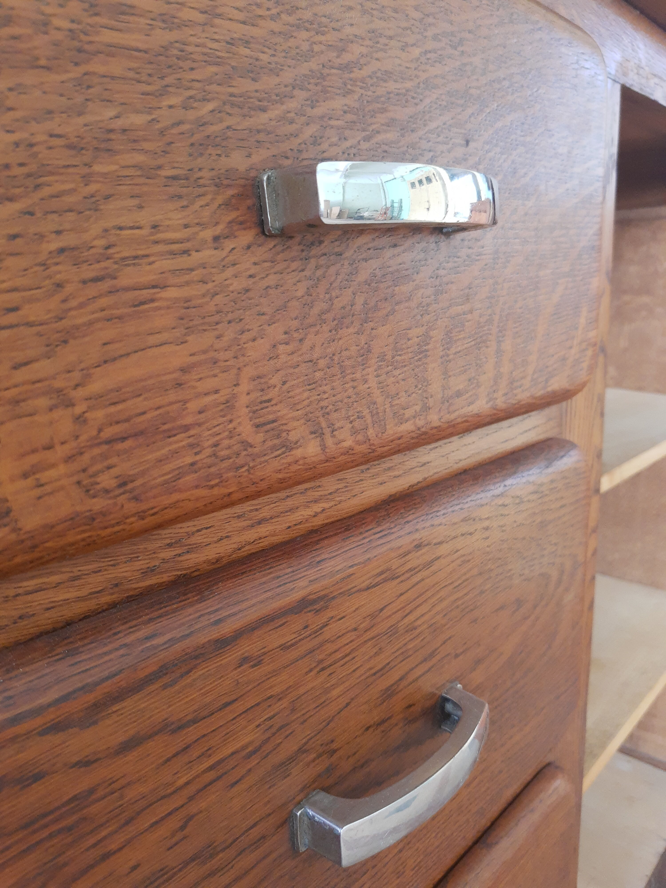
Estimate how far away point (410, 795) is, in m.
0.242
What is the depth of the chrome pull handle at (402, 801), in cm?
25.0
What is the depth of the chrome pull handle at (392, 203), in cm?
20.6
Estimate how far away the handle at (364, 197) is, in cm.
20.6
